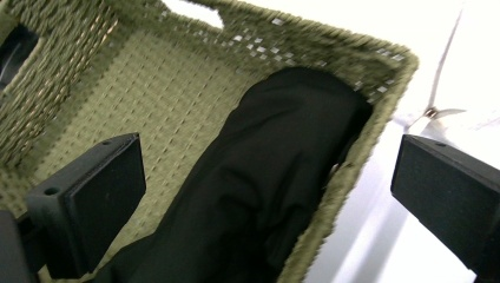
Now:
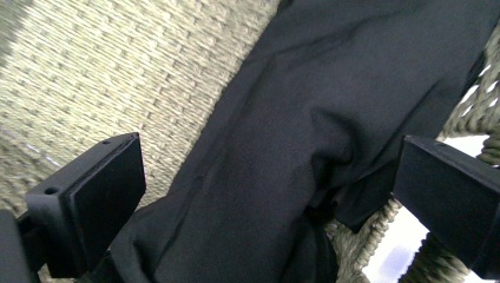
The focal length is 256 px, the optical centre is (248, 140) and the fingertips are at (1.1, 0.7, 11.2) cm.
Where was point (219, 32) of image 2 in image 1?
[204, 121]
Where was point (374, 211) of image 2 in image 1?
[287, 255]
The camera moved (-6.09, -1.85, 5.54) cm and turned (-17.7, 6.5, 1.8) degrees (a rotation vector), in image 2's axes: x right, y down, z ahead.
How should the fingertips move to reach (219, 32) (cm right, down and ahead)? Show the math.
Same point in image 1: (204, 121)
Lens distortion: small
With the camera's turn undone = (204, 121) rotated by (17.7, -6.5, -1.8) degrees = (167, 37)
Parallax in x = 167 − 219 = -52 px
Pixels from centre = 167 − 248 = -81 px
Depth = (focal length × move right − pixels from centre × move ahead) / parallax = (256 × (-6.09) − (-81) × 5.54) / (-52) = (-1559.04 − (-448.74)) / (-52) = -1110.3 / (-52) = 21.4 cm
Right of the camera = (x − centre x) × depth / focal length = (219 − 248) × 21.4 / 256 = -2.4 cm
Down from the camera = (y − centre y) × depth / focal length = (32 − 140) × 21.4 / 256 = -9.0 cm
From the fingertips = (right, down, depth) − fingertips = (-2.4, -9.0, 21.4) − (1.1, 0.7, 11.2) = (-3.5, -9.7, 10.2) cm
Between the fingers? no
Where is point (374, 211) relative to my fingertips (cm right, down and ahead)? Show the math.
Same point in image 1: (287, 255)
Lens distortion: small
With the camera's turn undone = (287, 255) rotated by (17.7, -6.5, -1.8) degrees = (258, 168)
Parallax in x = 258 − 374 = -116 px
Pixels from centre = 258 − 248 = 10 px
Depth = (focal length × move right − pixels from centre × move ahead) / parallax = (256 × (-6.09) − 10 × 5.54) / (-116) = (-1559.04 − 55.4) / (-116) = -1614.44 / (-116) = 13.9 cm
Right of the camera = (x − centre x) × depth / focal length = (374 − 248) × 13.9 / 256 = 6.8 cm
Down from the camera = (y − centre y) × depth / focal length = (211 − 140) × 13.9 / 256 = 3.9 cm
From the fingertips = (right, down, depth) − fingertips = (6.8, 3.9, 13.9) − (1.1, 0.7, 11.2) = (5.7, 3.2, 2.7) cm
Between the fingers? no
